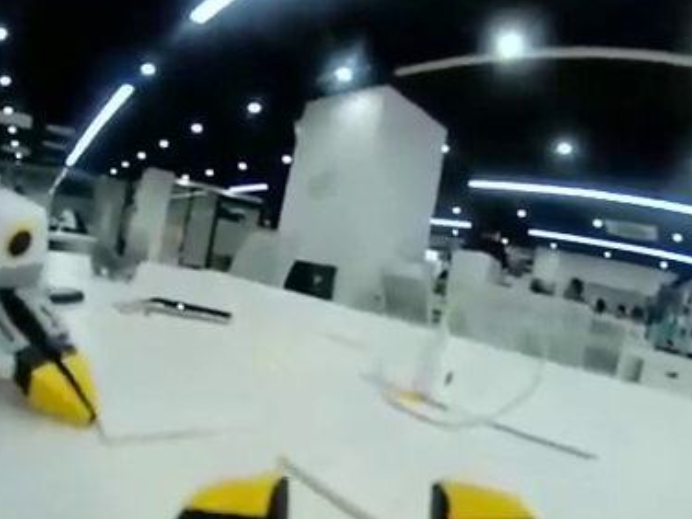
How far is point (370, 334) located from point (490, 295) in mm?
497

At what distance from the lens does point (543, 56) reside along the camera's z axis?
2159 millimetres

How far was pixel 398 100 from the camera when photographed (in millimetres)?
3097

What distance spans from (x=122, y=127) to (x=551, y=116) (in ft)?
17.136

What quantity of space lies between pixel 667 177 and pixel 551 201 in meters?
1.657

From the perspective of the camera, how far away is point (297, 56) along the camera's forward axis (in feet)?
9.982

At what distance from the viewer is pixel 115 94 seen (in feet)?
11.242

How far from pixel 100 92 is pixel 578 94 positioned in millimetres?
4874

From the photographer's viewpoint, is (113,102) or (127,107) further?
(127,107)

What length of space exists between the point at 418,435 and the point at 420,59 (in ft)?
10.268

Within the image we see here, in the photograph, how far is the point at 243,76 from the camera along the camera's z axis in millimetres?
3430

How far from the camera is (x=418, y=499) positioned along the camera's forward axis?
0.201 m

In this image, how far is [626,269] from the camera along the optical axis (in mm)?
4142

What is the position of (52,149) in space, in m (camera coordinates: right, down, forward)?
(-4.373, -1.783, 4.428)

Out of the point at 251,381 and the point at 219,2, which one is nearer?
the point at 251,381

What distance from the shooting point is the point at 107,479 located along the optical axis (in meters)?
0.153

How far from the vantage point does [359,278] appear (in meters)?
3.008

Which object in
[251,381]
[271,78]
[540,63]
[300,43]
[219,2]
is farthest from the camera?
[271,78]

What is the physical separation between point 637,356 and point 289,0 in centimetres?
317.2

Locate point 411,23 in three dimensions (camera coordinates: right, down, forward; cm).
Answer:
(45.6, -173.4, 241.3)

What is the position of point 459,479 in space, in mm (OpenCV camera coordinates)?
(81, 154, 234)

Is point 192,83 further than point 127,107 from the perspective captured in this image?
No

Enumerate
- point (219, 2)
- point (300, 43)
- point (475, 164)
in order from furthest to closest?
point (475, 164), point (300, 43), point (219, 2)
